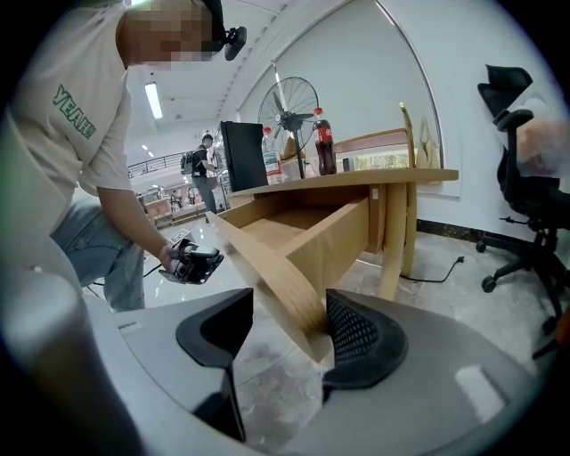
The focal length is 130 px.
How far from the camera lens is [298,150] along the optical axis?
114.8 cm

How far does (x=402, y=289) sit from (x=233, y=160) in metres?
1.35

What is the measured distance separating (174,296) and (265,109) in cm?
179.5

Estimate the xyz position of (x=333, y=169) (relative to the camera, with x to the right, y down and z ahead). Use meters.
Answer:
(0.154, -0.186, 0.418)

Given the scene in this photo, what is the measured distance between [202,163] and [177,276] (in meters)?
2.36

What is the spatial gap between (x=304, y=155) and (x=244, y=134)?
0.59 m

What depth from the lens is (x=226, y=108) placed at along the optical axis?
2651mm

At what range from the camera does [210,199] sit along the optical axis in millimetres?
2223

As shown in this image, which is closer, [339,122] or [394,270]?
[394,270]

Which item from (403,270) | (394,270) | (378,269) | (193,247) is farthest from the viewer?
(378,269)

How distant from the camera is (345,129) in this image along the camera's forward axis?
3.708ft

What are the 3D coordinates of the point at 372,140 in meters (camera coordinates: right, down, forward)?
(0.549, -0.547, 0.695)

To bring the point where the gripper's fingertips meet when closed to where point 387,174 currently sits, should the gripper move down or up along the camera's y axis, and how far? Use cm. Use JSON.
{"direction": "up", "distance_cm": 10.9}

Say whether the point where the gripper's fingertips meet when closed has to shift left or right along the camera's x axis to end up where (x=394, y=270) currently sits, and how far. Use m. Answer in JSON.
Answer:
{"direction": "right", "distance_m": 0.198}

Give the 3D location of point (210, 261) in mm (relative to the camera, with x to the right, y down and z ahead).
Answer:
(-224, 106, 356)

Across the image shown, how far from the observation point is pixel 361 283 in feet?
1.82

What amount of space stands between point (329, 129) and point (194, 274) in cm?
60.2

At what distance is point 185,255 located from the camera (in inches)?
12.15

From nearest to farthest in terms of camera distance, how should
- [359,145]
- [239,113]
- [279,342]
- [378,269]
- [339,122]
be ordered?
[279,342]
[378,269]
[359,145]
[339,122]
[239,113]

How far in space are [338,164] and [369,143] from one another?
598 millimetres

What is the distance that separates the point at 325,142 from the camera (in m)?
0.38

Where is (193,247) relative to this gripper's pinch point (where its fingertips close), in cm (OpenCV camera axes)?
(-24.7, 0.6, 21.4)

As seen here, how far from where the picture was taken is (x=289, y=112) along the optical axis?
96.4 cm

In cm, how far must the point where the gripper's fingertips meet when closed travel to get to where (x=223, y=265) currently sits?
98.9

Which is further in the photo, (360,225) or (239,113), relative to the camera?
(239,113)

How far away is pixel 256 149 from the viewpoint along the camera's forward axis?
108.2cm

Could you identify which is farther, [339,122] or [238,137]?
[339,122]
